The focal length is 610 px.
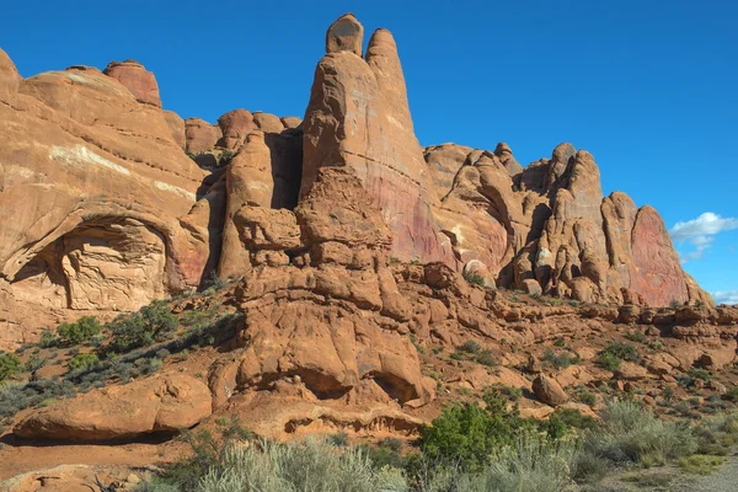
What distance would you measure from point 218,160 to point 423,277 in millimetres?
28560

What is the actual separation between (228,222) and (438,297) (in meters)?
15.4

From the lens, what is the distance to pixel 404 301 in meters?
20.5

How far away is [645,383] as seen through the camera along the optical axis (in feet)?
104

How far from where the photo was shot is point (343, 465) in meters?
9.80

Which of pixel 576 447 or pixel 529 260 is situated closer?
pixel 576 447

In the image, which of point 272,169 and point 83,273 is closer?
point 83,273

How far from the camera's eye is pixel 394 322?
20.0 m

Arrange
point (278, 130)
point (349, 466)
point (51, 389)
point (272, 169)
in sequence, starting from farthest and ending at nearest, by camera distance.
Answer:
point (278, 130) > point (272, 169) > point (51, 389) > point (349, 466)

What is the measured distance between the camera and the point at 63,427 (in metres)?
14.3

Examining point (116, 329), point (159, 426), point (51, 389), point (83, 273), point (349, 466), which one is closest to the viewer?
point (349, 466)

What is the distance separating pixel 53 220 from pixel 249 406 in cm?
2114

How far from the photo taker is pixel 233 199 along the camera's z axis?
39.1 m

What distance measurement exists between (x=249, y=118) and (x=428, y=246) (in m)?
29.1

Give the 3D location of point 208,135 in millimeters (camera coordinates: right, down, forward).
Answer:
(-16895, -11587, 63938)

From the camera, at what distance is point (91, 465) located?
42.8 ft

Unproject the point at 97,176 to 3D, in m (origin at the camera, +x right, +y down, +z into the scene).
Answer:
(-15.15, -3.88, 33.94)

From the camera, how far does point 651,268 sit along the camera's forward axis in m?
58.1

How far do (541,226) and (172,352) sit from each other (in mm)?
42391

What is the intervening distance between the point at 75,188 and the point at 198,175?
1062 cm

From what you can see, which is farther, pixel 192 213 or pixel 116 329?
pixel 192 213

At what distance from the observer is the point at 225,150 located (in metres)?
57.3

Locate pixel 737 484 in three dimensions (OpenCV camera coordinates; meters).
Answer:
(6.98, 4.51, 11.51)
